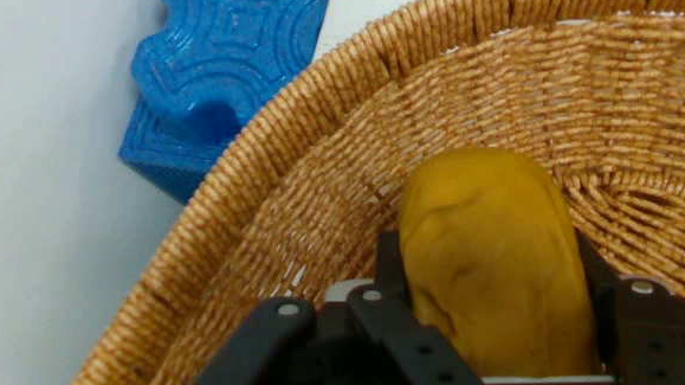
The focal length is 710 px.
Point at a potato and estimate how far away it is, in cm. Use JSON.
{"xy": [495, 269], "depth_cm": 15.6}
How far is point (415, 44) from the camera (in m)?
0.21
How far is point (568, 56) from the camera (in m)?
0.23
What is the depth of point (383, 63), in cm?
21.6
